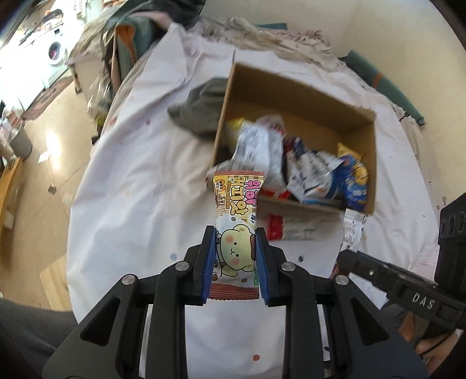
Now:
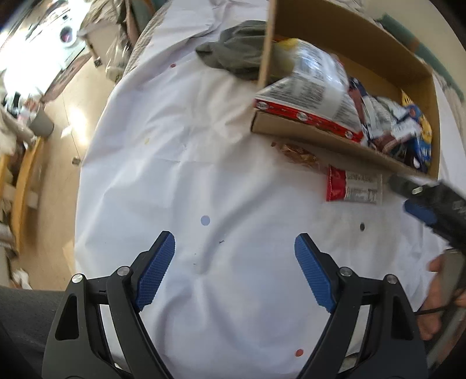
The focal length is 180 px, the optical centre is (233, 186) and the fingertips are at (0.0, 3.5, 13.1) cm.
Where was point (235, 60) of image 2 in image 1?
[198, 125]
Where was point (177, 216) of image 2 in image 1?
[153, 253]
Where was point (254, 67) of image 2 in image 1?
[214, 131]
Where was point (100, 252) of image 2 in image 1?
[93, 278]
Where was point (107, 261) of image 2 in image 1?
[99, 287]
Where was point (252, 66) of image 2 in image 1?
[211, 130]
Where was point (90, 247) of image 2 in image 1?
[85, 274]
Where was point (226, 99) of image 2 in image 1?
[190, 159]
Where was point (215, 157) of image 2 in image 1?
[180, 210]
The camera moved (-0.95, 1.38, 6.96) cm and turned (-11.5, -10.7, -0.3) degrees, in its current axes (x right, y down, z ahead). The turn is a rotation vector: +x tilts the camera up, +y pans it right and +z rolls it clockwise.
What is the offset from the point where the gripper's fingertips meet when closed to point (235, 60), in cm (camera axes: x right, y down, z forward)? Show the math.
Match in image 1: (198, 125)
Lens distortion: too large to triangulate
Estimated depth: about 21.8 cm
Right of the camera: about 0.3 cm
Down from the camera: about -18.7 cm
Offset = (right, down, depth) - fingertips = (0.3, -18.7, 21.8) - (0.0, 3.5, 13.1) = (0.3, -22.2, 8.7) cm
Would the fingertips close on that exact spot? no
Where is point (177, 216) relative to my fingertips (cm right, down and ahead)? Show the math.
Match in image 1: (153, 253)
Lens distortion: too large to triangulate
Estimated depth: about 17.6 cm
Right of the camera: about -5.8 cm
Down from the camera: about 3.0 cm
Offset = (right, down, depth) - fingertips = (-5.8, 3.0, 17.6) - (0.0, 3.5, 13.1) = (-5.8, -0.5, 4.5) cm
Would the fingertips close on that exact spot? no
